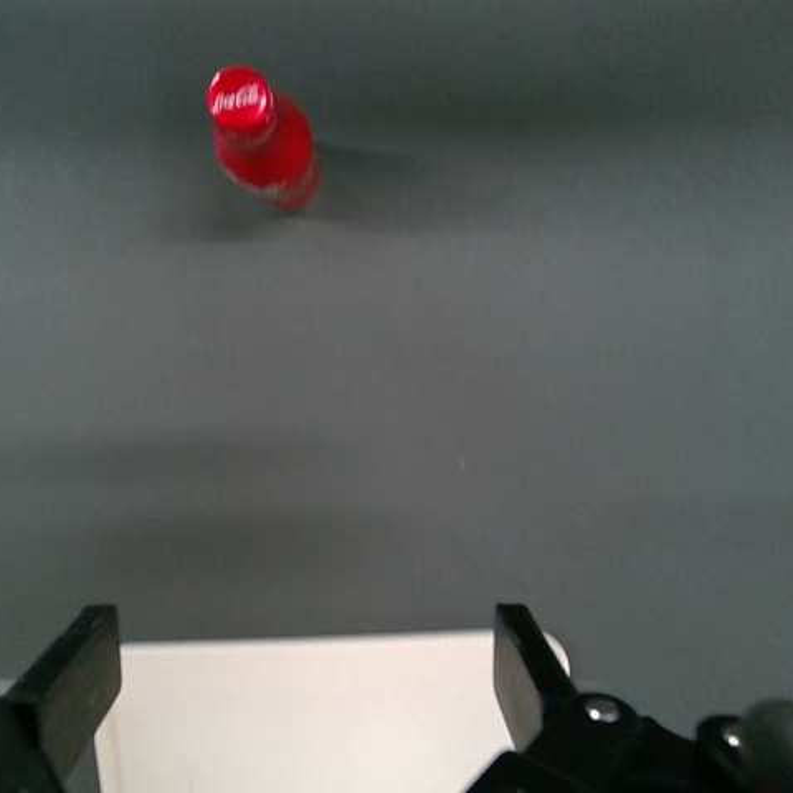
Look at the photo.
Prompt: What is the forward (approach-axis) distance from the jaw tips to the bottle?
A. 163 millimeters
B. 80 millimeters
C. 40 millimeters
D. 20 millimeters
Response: A. 163 millimeters

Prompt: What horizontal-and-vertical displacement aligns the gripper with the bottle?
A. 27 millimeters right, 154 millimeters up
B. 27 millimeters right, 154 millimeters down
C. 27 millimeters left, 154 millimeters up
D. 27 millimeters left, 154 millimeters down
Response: C. 27 millimeters left, 154 millimeters up

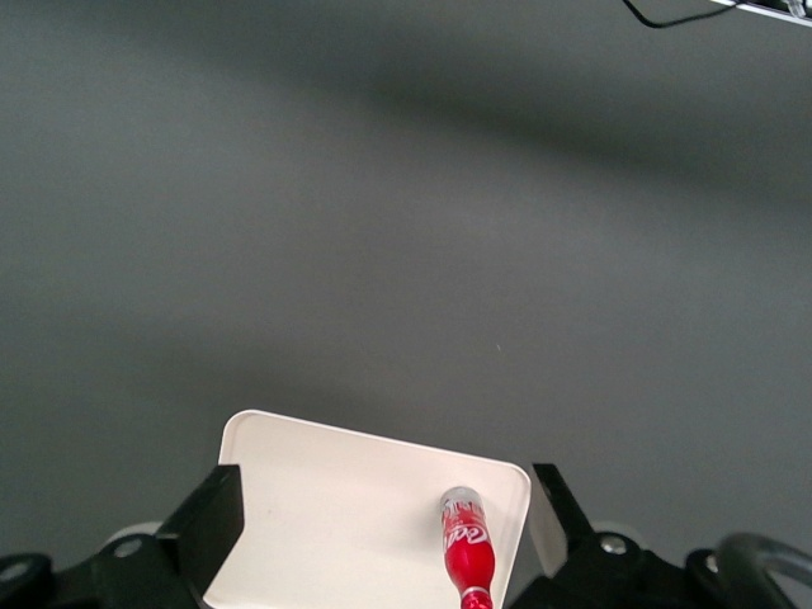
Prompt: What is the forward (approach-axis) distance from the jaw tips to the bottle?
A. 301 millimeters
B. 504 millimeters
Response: A. 301 millimeters

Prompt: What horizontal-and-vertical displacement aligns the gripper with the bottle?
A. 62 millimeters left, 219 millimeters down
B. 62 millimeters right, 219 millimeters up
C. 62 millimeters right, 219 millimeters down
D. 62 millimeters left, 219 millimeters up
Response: C. 62 millimeters right, 219 millimeters down

